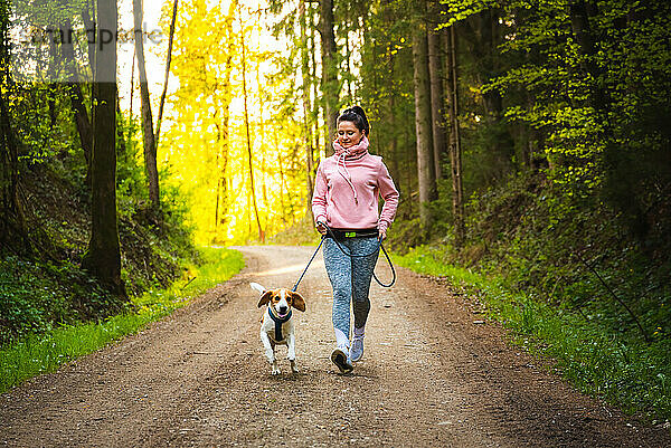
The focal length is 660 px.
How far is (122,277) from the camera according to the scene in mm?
13289

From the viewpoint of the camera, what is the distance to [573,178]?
408 inches

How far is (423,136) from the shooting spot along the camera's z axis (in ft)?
75.4

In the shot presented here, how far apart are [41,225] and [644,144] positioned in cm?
1046

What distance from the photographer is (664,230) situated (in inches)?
378

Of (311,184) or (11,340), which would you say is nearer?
(11,340)

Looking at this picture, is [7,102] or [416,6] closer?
[7,102]

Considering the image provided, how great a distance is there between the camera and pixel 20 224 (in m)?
11.1

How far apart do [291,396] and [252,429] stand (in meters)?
0.89

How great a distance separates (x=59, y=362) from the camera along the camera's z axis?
25.0ft

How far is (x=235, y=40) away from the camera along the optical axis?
38031 mm

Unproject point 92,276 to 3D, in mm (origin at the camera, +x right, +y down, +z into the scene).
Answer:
(-4276, 924, 11641)

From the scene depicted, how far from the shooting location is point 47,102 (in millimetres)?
12148

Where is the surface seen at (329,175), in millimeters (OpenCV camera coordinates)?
(-59, -464, 6387)

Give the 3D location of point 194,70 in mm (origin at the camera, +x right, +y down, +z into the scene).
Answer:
(-7591, -8221, 35531)

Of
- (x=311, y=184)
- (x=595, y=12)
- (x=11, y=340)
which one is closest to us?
(x=11, y=340)

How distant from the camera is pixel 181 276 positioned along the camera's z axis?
1725 cm

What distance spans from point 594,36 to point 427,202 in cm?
1308

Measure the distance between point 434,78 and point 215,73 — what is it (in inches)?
735

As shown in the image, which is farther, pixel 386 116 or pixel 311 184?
pixel 311 184

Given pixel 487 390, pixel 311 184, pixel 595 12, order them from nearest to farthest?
pixel 487 390
pixel 595 12
pixel 311 184

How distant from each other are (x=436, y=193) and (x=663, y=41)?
1493 cm

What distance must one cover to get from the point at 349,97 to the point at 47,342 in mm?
18677
